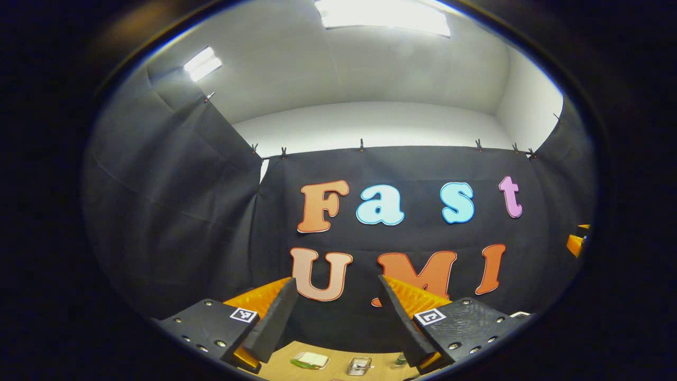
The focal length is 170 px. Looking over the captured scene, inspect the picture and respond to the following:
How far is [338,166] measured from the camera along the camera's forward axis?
2.855 feet

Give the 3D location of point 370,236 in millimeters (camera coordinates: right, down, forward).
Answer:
(131, 199, 648)

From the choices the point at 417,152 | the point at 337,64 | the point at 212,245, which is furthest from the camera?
the point at 337,64

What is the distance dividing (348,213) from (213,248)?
0.64 metres

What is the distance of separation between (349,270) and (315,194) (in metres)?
0.43

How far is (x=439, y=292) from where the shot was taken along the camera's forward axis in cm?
43.5

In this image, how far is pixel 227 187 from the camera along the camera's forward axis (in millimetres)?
717

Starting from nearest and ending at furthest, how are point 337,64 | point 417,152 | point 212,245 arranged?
point 212,245
point 417,152
point 337,64

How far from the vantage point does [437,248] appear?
53.8 cm

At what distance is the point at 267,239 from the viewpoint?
775mm

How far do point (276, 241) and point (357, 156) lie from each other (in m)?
0.65

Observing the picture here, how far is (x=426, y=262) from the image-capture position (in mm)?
523

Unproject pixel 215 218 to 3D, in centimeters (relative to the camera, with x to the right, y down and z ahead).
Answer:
(-54.4, 13.0, 59.9)

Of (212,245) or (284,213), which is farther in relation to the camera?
(284,213)

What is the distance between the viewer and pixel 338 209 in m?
0.75

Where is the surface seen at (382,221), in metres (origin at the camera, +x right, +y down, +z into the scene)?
(0.182, 0.132, 0.667)

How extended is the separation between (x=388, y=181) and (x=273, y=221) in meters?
0.61

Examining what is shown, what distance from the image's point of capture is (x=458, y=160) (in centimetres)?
70.0

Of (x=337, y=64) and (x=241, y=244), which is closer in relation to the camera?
(x=241, y=244)

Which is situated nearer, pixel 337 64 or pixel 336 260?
pixel 336 260

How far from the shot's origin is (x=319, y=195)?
2.662ft

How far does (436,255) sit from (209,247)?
0.92 meters

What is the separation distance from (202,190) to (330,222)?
0.60 meters
